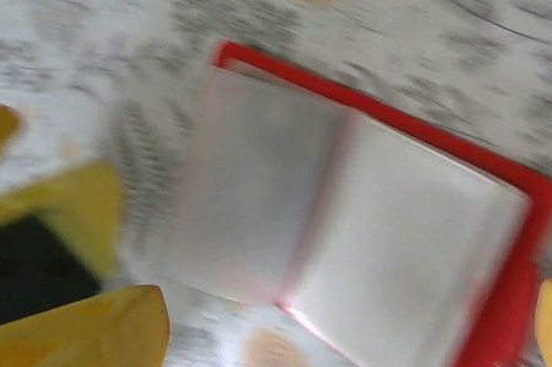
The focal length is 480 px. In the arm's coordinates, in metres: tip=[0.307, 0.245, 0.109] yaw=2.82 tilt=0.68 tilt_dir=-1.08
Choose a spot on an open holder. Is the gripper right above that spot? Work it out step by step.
Open holder: pixel (354, 249)
Spot straight below the gripper: (480, 222)
Offset right in the image ≈ -0.054 m
Offset up in the image ≈ -0.016 m
Image right, in the arm's axes = (cos(yaw), sin(yaw)) = (cos(2.82), sin(2.82)) = (-0.949, 0.316)
Image up, in the arm's axes = (-sin(yaw), cos(yaw)) = (-0.316, -0.949)
Move = offset right × image right + offset up × image up = -0.054 × (-0.949, 0.316) + (-0.016) × (-0.316, -0.949) = (0.056, -0.002) m
New position = tip + move = (0.307, 0.245) + (0.056, -0.002) = (0.363, 0.243) m
Length of the move = √(0.056² + (-0.002)²) = 0.056 m
Lined up (within 0.02 m)? 0.056 ≥ 0.02, so no
